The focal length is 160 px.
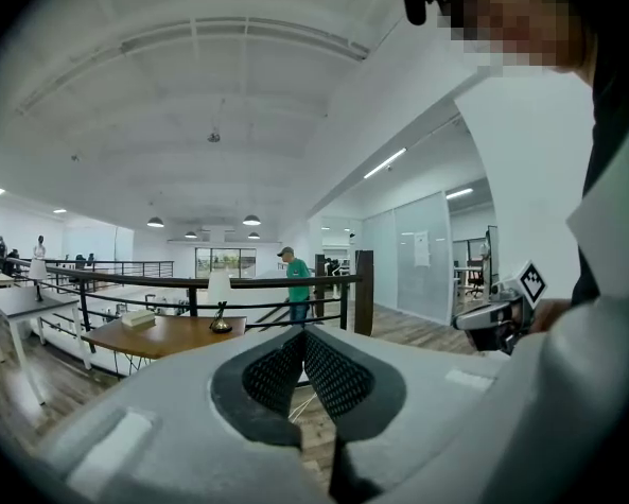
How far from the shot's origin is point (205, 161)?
3.155 metres

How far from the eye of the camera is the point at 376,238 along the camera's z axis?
13.643ft

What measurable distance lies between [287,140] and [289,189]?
85.55 inches

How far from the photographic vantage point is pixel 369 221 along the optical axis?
172.37 inches

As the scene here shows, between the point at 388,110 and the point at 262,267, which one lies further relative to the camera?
the point at 262,267

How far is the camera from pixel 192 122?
1959 mm

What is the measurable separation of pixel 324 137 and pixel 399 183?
6.372 feet

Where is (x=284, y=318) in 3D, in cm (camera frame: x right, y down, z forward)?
(-52.8, 121.1, 274.1)

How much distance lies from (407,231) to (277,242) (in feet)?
17.970

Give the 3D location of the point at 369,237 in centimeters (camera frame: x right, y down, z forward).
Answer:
(155.8, -41.5, 439.0)

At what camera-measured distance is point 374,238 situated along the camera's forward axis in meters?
4.203

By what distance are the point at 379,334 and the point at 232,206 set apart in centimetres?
627.6

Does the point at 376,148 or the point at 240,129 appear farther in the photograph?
the point at 240,129

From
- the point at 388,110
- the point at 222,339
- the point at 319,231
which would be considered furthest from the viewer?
the point at 319,231

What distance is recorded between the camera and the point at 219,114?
1.964m

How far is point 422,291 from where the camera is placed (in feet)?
9.344

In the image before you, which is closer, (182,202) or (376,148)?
(376,148)

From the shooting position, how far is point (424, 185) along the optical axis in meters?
2.613

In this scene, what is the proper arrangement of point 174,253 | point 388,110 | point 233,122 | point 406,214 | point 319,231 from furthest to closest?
point 174,253 > point 319,231 > point 406,214 > point 233,122 > point 388,110

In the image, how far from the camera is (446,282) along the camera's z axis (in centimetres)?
238.6

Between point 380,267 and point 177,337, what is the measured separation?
4159mm

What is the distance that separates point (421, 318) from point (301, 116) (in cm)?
430.9

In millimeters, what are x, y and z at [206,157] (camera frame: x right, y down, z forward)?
(-2575, -2264, 3013)
